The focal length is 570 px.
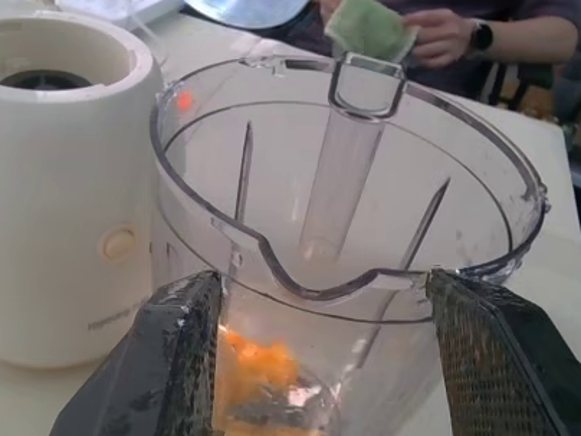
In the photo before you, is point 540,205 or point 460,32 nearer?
point 540,205

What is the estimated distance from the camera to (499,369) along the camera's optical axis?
73mm

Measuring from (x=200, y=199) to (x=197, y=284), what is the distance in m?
0.051

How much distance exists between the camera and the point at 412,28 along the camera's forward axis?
860 mm

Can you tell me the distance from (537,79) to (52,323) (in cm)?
98.7

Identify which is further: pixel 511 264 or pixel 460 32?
pixel 460 32

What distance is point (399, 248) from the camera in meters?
0.257

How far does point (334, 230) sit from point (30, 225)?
0.139 meters

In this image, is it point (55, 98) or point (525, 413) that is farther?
point (55, 98)

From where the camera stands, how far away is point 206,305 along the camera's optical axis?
0.285 ft

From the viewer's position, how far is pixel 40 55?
29.4 cm

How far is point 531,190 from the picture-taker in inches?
7.43

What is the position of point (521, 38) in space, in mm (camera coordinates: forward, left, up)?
(988, -390, 304)

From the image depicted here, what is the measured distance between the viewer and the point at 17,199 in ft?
0.797

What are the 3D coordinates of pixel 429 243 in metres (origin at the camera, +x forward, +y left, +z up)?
(0.241, -0.058, -0.011)

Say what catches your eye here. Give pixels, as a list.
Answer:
- orange segments (268,366)

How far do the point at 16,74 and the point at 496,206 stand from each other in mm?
236

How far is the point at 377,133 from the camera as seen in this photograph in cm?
24.7
